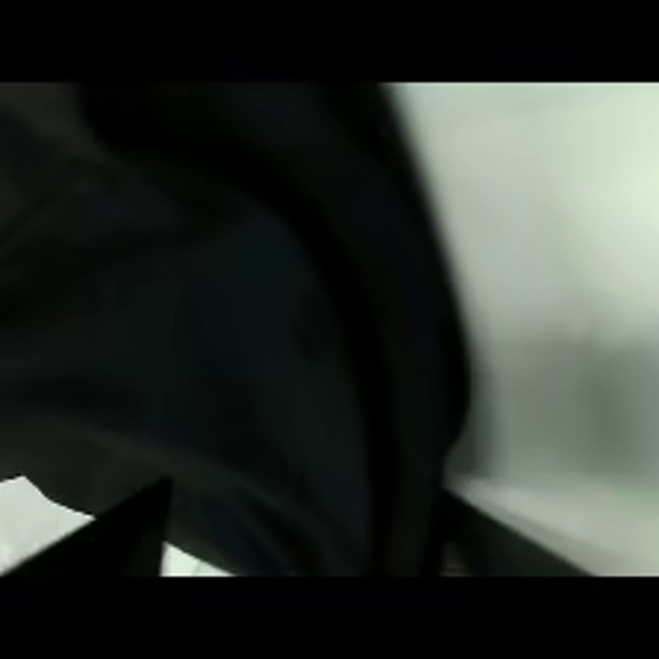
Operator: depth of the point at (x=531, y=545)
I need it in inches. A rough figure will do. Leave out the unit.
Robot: 6
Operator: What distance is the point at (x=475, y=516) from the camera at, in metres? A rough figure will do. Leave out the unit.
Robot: 0.16
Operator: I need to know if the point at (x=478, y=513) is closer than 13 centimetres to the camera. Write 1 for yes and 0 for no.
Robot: 0
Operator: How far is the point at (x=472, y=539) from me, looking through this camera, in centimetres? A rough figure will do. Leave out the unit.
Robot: 15
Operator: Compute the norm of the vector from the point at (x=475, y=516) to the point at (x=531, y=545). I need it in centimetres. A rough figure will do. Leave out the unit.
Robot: 2
